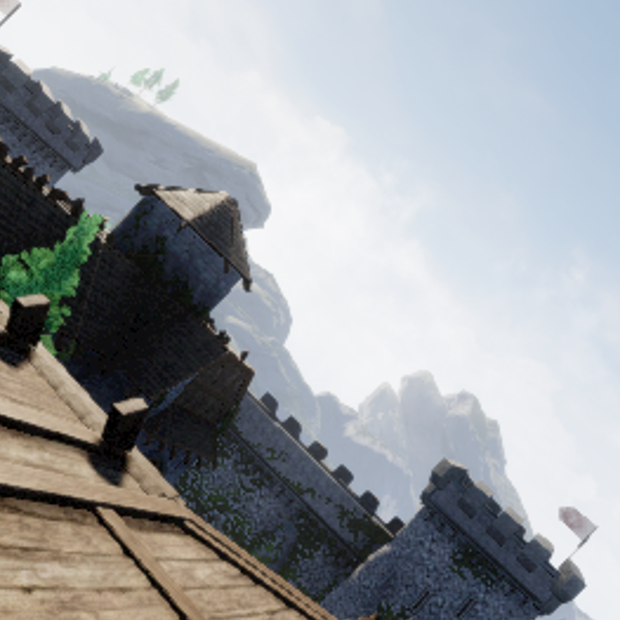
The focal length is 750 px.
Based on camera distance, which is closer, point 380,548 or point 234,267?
point 234,267

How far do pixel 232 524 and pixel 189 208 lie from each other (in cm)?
3149

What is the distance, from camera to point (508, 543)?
4693cm

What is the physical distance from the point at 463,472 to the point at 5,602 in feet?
159

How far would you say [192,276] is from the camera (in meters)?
32.4

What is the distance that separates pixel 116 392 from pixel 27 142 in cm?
3910

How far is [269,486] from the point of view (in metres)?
56.4

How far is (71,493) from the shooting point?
494cm

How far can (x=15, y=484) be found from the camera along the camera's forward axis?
4418mm

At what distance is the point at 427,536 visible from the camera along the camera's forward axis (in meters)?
49.0

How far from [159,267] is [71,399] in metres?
25.4

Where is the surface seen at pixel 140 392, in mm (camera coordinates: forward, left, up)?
(29287, 6408, -3305)

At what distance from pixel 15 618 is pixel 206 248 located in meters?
29.3

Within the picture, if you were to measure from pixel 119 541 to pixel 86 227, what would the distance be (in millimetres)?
17935

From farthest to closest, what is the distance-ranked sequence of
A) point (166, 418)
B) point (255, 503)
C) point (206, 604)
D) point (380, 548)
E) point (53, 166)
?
point (53, 166), point (255, 503), point (380, 548), point (166, 418), point (206, 604)

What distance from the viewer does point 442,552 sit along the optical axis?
4838cm

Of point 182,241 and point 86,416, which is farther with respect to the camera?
point 182,241

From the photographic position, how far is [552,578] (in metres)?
45.4

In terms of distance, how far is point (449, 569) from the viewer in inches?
1886

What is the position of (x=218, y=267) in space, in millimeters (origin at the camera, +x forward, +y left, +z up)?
(32831, 3817, 1648)

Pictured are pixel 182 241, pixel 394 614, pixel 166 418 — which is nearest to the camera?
pixel 166 418

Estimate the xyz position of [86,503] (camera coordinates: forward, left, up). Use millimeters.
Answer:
(5065, 1477, -1312)

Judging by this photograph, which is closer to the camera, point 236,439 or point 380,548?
point 380,548
